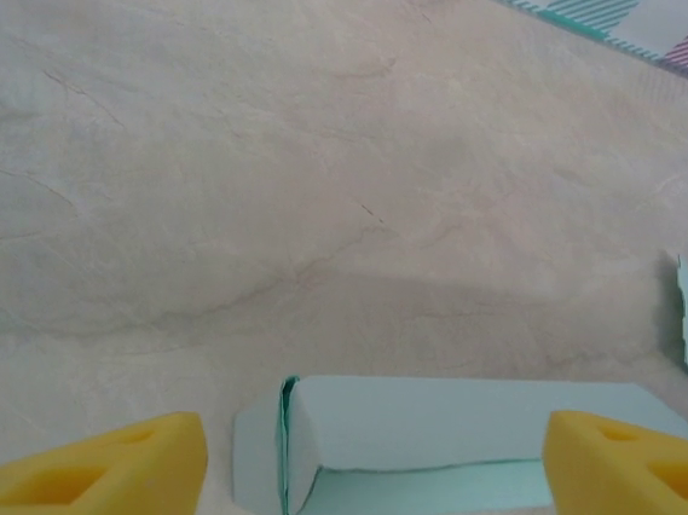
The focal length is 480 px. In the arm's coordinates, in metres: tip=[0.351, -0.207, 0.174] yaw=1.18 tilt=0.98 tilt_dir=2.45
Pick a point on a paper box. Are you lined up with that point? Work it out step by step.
Paper box: pixel (335, 450)
Spot straight below the gripper: (319, 451)
Error right in the image ≈ 0.004 m
Error up in the image ≈ 0.001 m
Image right, in the arm's axes = (cos(yaw), sin(yaw)) = (cos(1.18), sin(1.18)) = (0.381, 0.925)
Image up, in the arm's axes = (-sin(yaw), cos(yaw)) = (-0.925, 0.381)
Move = error right × image right + error up × image up = 0.004 × (0.381, 0.925) + 0.001 × (-0.925, 0.381) = (0.001, 0.004) m
New position = tip + move = (0.351, -0.207) + (0.001, 0.004) = (0.352, -0.203) m
Length of the move = √(0.001² + 0.004²) = 0.004 m
Lined up (within 0.02 m)? 0.004 < 0.02, so yes
